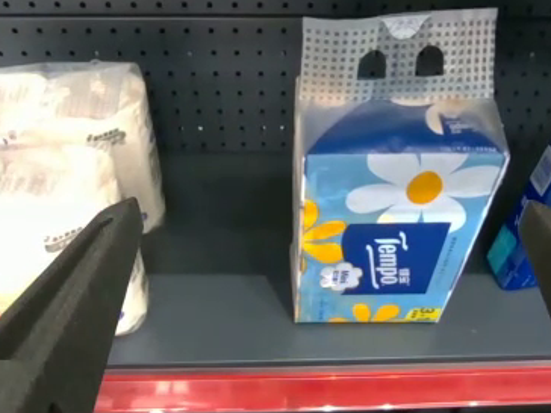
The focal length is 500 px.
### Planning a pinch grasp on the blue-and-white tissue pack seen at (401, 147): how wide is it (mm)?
138

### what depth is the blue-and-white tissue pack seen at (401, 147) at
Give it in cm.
31.7

